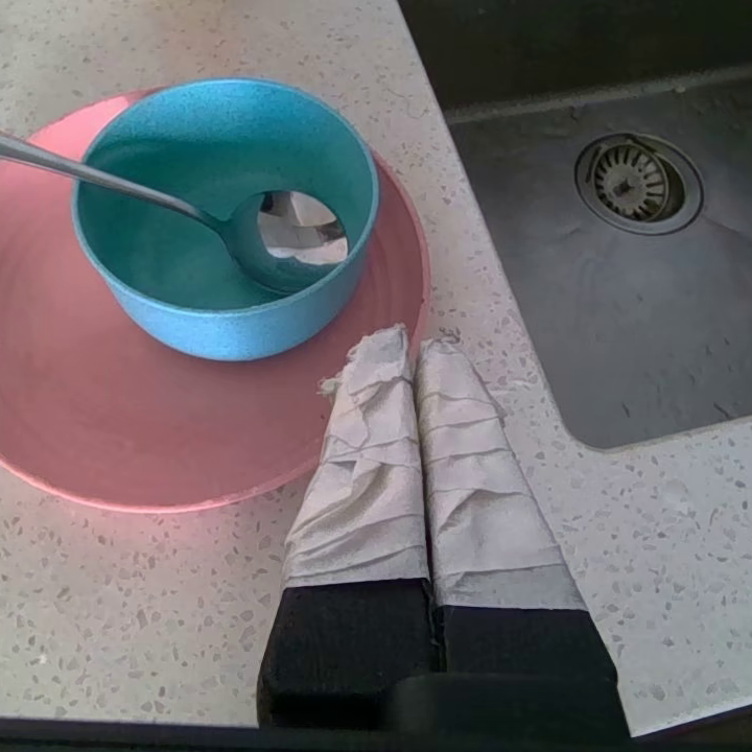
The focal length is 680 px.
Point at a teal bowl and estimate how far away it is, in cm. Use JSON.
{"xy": [218, 139], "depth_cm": 29.6}
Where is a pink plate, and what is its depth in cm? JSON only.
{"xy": [135, 426], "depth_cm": 26.6}
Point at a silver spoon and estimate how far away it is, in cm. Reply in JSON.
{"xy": [283, 236], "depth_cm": 27.4}
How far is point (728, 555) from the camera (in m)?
0.270
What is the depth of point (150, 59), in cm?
36.7
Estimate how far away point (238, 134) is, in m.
0.296
